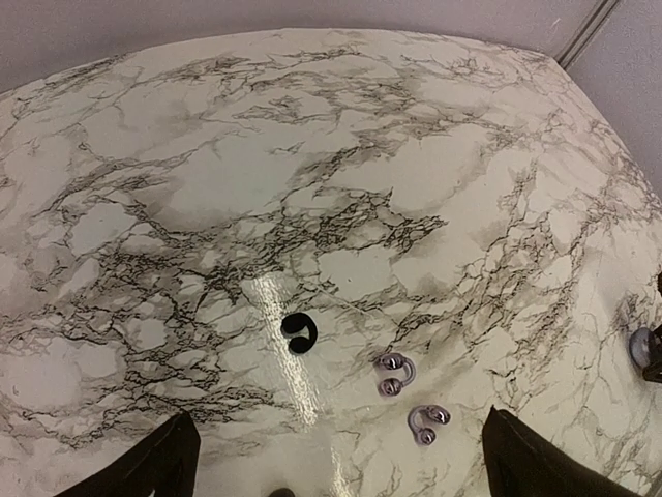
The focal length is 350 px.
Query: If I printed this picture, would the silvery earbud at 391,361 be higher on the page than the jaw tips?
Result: Yes.
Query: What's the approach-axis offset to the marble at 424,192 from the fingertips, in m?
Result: 0.245 metres.
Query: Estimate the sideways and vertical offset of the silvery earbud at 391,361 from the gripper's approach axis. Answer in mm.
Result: Move 35 millimetres right and 72 millimetres down.
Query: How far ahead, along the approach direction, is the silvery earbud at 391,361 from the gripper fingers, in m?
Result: I'd say 0.113 metres.
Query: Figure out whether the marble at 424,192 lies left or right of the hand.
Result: Right for the marble at 424,192.
